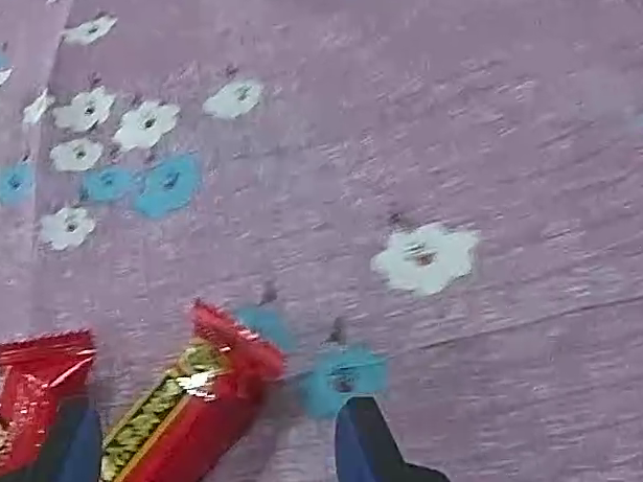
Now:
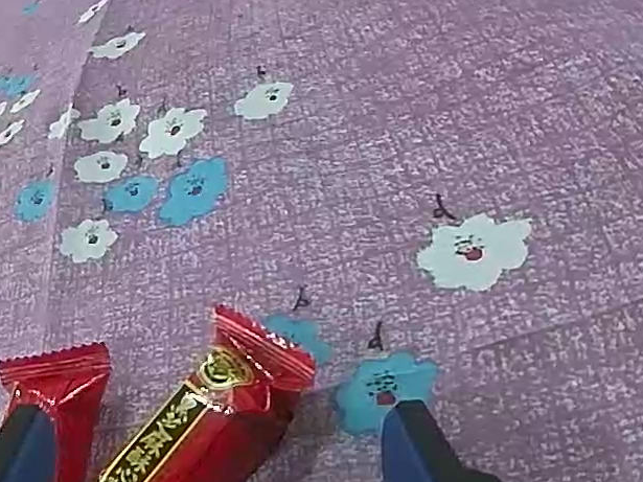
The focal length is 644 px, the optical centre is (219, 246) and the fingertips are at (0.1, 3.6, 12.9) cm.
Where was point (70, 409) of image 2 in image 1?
[60, 391]
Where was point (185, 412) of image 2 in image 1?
[169, 397]
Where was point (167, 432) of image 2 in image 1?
[154, 415]
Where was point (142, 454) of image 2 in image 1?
[132, 434]
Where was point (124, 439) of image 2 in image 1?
[111, 419]
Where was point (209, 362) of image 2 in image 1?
[190, 352]
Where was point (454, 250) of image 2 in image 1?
[407, 256]
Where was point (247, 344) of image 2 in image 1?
[222, 336]
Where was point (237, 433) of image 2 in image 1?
[214, 416]
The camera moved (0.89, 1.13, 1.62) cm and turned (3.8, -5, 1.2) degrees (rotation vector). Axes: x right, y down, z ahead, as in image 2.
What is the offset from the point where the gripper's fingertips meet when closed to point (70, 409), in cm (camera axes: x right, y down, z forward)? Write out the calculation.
Same point in image 1: (60, 391)
Lens distortion: small
Corrected for the turn = (60, 391) rotated by (-3.8, 5, -1.2) degrees = (120, 436)
Disparity in x = 120 − 70 = 50 px
Pixels from centre = 120 − 219 = -99 px
Depth = (focal length × move right − pixels from centre × move ahead) / disparity = (644 × 0.89 − (-99) × 1.62) / 50 = (573.16 − (-160.38)) / 50 = 733.54 / 50 = 14.7 cm
Right of the camera ≈ -3.6 cm
Down from the camera ≈ 3.9 cm
Offset = (right, down, depth) − fingertips = (-3.6, 3.9, 14.7) − (0.1, 3.6, 12.9) = (-3.7, 0.3, 1.8) cm
Between the fingers? no
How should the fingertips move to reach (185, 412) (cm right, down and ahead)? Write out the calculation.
Same point in image 1: (169, 397)
Lens distortion: small
Corrected for the turn = (169, 397) rotated by (-3.8, 5, -1.2) degrees = (229, 443)
Disparity in x = 229 − 185 = 44 px
Pixels from centre = 229 − 219 = 10 px
Depth = (focal length × move right − pixels from centre × move ahead) / disparity = (644 × 0.89 − 10 × 1.62) / 44 = (573.16 − 16.2) / 44 = 556.96 / 44 = 12.7 cm
Right of the camera = (x − centre x) × depth / focal length = (185 − 219) × 12.7 / 644 = -0.7 cm
Down from the camera = (y − centre y) × depth / focal length = (412 − 246) × 12.7 / 644 = 3.3 cm
Offset = (right, down, depth) − fingertips = (-0.7, 3.3, 12.7) − (0.1, 3.6, 12.9) = (-0.8, -0.3, -0.2) cm
Between the fingers? yes
